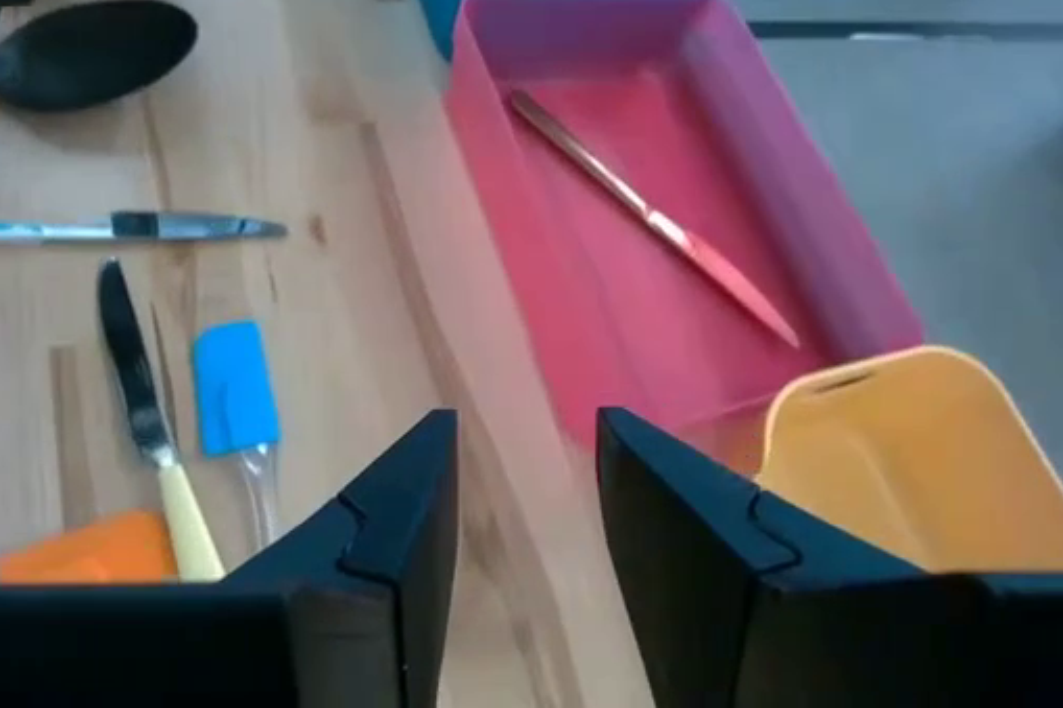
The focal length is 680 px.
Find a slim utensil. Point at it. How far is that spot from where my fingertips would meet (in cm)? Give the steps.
Where the fingertips would meet: pixel (541, 443), depth ≈ 10.9 cm
Slim utensil: pixel (690, 245), depth ≈ 40.3 cm
Forward = object depth - fingertip depth = 40.3 - 10.9 = 29.4 cm
Right of the fingertips ≈ 11.7 cm
Down from the fingertips ≈ -6.8 cm
Distance = √(forward² + right² + down²) = √(29.4² + 11.7² + (-6.8)²) = 32.4 cm
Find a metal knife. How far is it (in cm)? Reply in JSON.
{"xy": [132, 226], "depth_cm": 32.4}
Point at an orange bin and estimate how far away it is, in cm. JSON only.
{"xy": [903, 454], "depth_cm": 36.5}
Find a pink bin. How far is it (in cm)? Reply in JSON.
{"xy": [638, 59], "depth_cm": 45.0}
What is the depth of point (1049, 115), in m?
2.154
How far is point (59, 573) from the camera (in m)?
0.256
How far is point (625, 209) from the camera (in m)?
0.411
